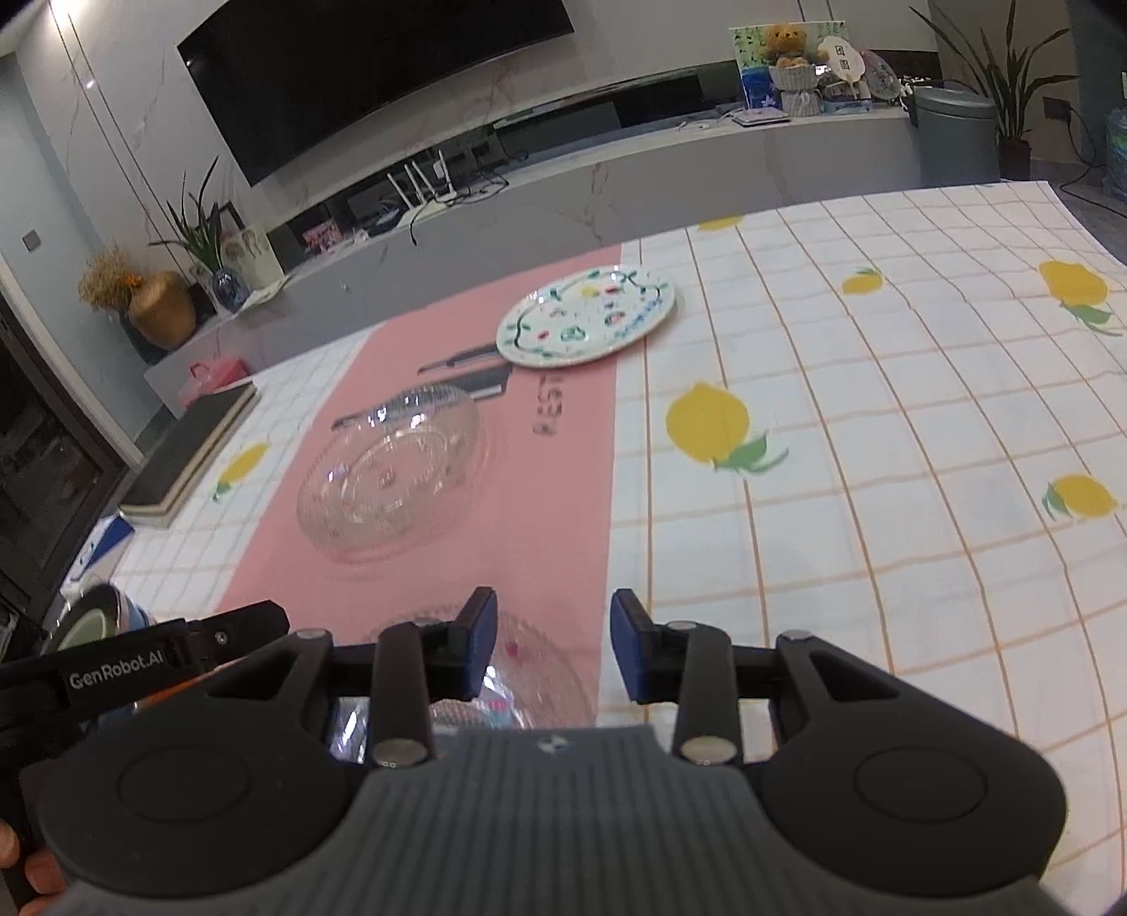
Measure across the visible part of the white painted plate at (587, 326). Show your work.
Physical span ≈ 14.6 cm
Edge pixels: (497, 351), (671, 283)
Span in pixels = sqrt((671 - 497)^2 + (351 - 283)^2) = 187 px
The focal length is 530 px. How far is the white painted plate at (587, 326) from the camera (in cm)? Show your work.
Depth = focal length * physical span / span in pixels = 530 * 14.6 / 187 = 41.4 cm
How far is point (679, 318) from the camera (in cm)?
37.0
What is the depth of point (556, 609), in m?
0.237
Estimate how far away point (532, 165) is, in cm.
143.2
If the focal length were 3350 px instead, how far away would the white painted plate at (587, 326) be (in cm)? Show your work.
Depth = focal length * physical span / span in pixels = 3350 * 14.6 / 187 = 261.6 cm
